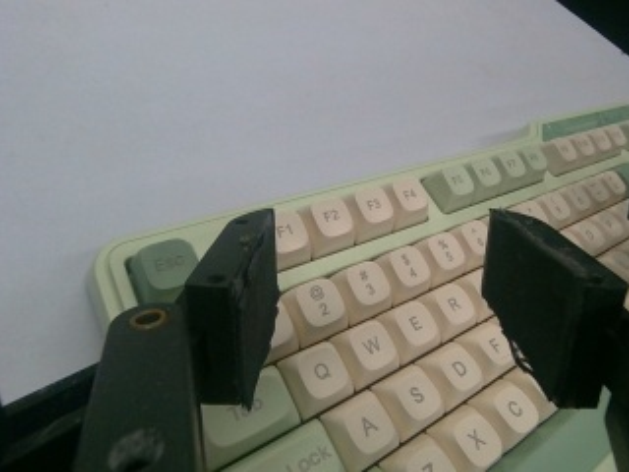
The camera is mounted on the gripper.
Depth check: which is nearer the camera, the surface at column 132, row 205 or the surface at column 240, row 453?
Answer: surface at column 240, row 453
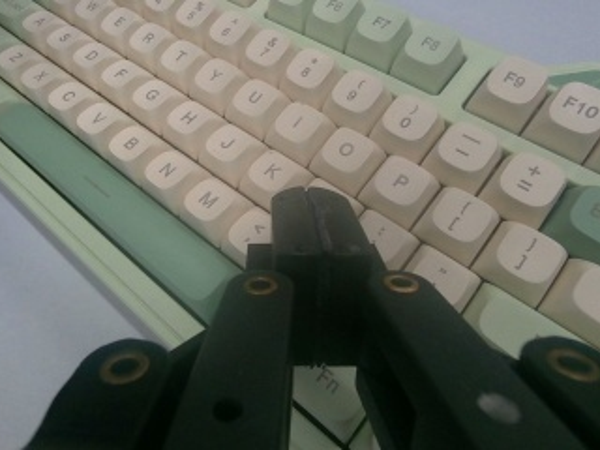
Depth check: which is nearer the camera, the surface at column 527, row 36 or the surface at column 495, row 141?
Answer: surface at column 495, row 141
